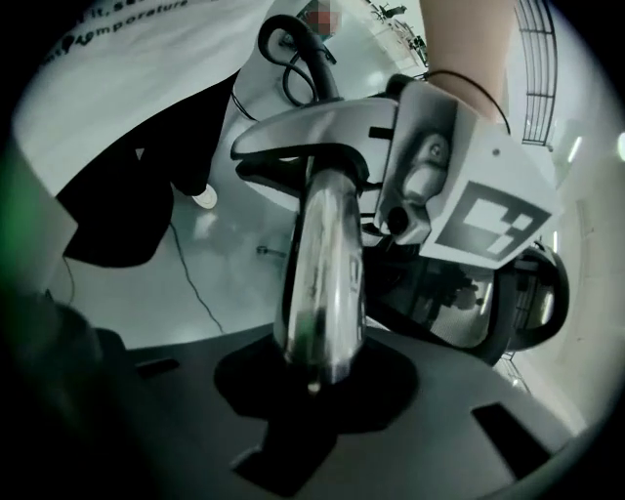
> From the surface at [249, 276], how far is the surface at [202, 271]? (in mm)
The vector from the surface at [249, 276] to the surface at [202, 271] has a length of 297 mm.
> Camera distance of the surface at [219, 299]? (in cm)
The camera sees the surface at [219, 299] at a depth of 82.3 cm.
